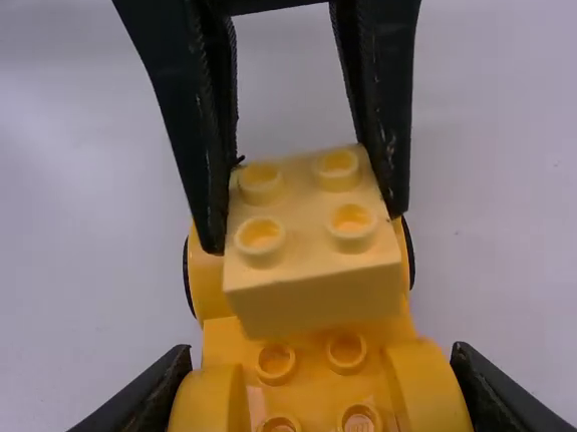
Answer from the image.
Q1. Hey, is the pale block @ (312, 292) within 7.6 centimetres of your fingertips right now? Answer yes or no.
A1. yes

